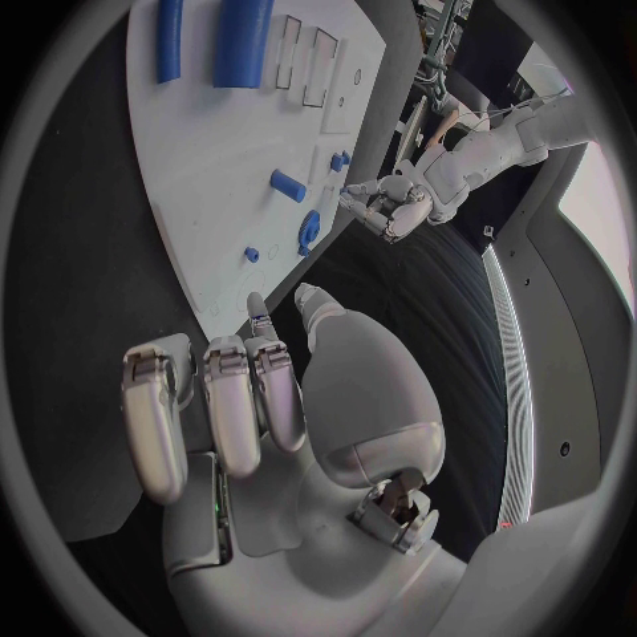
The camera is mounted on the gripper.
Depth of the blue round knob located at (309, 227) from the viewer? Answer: 314 mm
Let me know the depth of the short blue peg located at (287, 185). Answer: 161 mm
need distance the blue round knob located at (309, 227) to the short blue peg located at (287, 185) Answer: 157 mm
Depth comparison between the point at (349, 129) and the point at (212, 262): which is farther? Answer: the point at (349, 129)
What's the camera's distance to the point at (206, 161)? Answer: 102 mm
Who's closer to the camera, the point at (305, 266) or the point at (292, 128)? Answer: the point at (292, 128)
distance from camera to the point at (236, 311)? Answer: 252 mm
